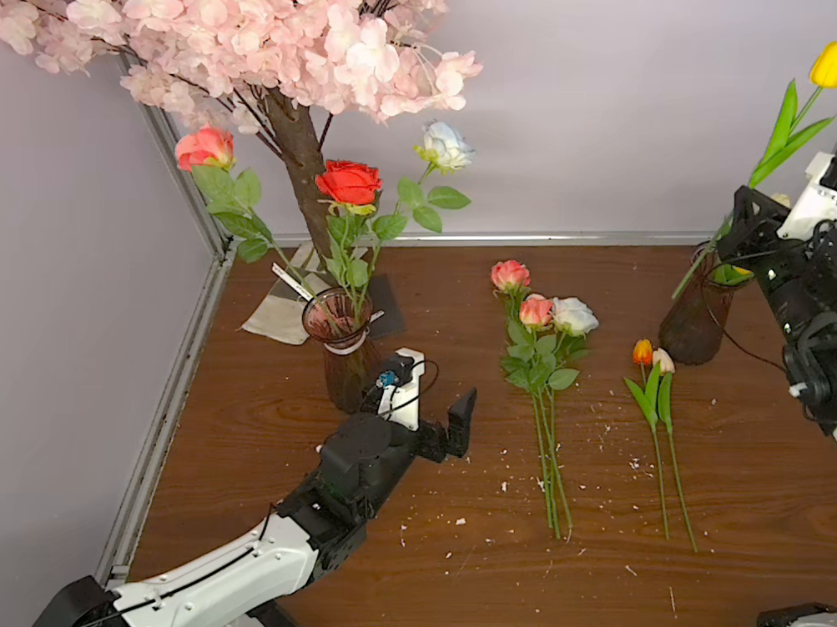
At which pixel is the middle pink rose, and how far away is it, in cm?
(536, 312), 105.5 cm
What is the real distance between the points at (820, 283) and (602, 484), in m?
0.498
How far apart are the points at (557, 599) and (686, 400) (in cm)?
38.7
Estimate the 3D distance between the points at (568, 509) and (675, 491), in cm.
17.1
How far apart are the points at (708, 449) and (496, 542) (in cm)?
35.8
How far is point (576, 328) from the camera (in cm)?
105.4
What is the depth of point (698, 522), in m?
0.869
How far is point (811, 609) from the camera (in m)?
0.679
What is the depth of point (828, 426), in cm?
52.5
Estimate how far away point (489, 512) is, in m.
0.884
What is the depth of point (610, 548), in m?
0.849
